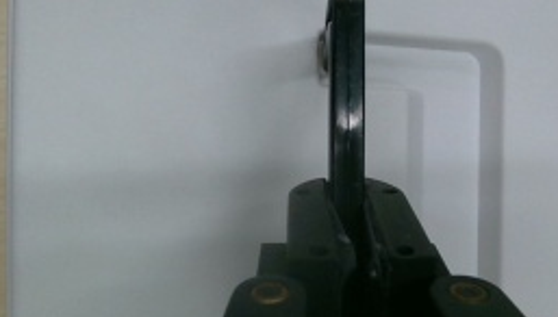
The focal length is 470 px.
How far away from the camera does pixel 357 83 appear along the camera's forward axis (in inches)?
3.74

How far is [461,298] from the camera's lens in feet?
0.230

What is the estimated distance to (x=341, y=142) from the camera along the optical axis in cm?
9.6

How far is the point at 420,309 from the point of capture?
0.253 feet

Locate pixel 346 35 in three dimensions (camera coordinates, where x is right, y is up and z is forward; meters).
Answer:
(0.013, 0.024, 0.095)

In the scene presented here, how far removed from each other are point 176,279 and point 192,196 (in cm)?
3.2

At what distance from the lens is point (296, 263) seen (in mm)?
78

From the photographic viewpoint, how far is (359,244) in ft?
0.310

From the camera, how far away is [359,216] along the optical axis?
97mm

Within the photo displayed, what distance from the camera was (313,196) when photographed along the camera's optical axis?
0.107 metres

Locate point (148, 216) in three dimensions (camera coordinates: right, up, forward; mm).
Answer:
(-49, -22, 180)
